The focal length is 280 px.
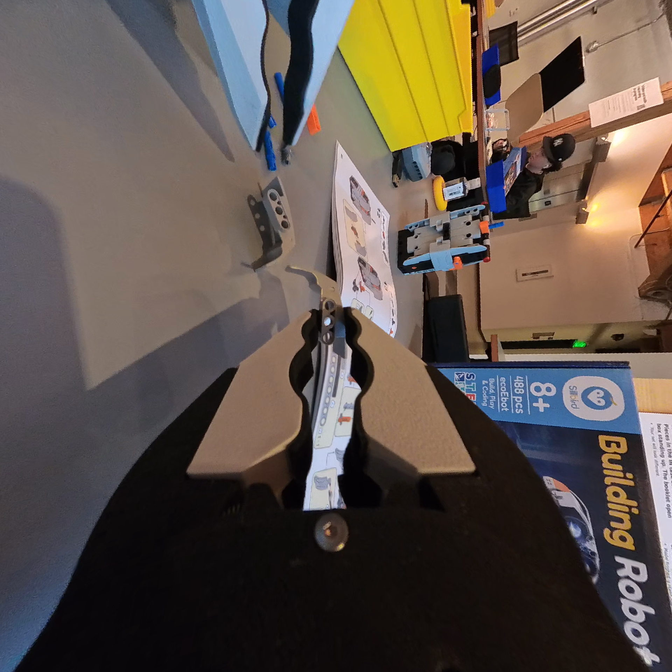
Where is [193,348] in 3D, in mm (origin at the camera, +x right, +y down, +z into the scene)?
(-71, 6, 141)

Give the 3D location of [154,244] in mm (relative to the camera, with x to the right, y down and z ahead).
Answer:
(-82, -41, 128)

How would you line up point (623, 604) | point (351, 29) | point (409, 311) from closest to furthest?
1. point (623, 604)
2. point (351, 29)
3. point (409, 311)

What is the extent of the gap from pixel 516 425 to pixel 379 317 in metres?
0.186

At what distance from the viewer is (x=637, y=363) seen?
338.7 cm

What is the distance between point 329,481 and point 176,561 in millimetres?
199

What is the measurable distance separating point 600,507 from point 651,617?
0.239ft

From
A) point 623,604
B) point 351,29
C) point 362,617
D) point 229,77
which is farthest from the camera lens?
point 351,29

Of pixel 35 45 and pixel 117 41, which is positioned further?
pixel 117 41

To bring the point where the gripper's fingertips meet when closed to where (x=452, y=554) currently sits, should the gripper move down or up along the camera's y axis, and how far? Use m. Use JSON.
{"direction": "down", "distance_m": 0.050}

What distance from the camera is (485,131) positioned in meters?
1.982

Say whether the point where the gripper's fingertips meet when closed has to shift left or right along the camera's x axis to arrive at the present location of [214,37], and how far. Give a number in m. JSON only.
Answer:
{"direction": "left", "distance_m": 0.044}

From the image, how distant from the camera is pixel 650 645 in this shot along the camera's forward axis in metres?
0.213

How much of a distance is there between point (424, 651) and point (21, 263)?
0.473ft

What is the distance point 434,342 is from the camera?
520 millimetres

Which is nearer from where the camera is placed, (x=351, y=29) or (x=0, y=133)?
(x=0, y=133)

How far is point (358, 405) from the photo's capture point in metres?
0.081

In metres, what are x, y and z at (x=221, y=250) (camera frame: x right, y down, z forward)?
(-0.064, -0.047, 0.157)

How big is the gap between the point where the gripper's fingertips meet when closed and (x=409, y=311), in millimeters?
299

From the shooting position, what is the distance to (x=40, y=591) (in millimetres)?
92

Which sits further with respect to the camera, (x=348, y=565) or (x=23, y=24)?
(x=23, y=24)

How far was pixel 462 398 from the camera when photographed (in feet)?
0.271

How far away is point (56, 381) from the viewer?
98mm

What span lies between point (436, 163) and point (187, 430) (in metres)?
0.656

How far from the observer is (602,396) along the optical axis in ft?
0.885

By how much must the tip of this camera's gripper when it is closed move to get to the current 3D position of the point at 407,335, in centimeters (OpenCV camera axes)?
(10.6, 1.2, 26.1)

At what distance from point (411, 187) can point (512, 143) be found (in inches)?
84.42
